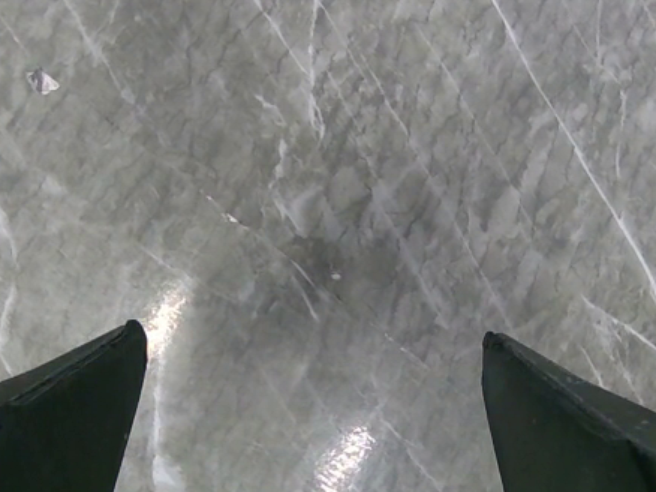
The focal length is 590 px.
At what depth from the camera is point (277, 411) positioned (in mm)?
272

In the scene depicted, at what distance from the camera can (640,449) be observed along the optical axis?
2.94 inches

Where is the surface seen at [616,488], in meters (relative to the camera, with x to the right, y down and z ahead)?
(0.039, 0.033, 0.076)

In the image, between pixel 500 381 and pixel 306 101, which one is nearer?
pixel 500 381

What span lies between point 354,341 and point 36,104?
7.19 inches

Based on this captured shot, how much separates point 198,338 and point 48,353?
67 mm

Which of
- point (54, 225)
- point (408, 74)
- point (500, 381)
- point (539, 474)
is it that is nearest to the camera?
point (539, 474)

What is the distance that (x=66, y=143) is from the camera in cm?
27.1

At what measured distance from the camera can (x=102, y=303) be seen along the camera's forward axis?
267 mm

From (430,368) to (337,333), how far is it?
49mm

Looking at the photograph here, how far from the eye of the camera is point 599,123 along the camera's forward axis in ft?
0.99

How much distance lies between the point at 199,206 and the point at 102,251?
0.160 ft

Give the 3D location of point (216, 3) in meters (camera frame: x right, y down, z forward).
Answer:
(-0.053, -0.115, 0.284)

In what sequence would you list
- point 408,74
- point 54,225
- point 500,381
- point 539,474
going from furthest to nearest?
point 408,74
point 54,225
point 500,381
point 539,474

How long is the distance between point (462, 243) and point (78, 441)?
215 mm

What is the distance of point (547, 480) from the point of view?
0.10 metres

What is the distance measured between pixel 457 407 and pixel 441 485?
0.04 m

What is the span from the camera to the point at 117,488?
26.2cm

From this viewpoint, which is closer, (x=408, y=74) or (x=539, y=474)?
(x=539, y=474)

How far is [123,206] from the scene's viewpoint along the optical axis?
272 mm

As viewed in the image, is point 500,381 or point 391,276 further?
point 391,276

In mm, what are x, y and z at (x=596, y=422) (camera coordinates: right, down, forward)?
(41, 26, 86)

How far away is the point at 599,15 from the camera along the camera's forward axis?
0.31m
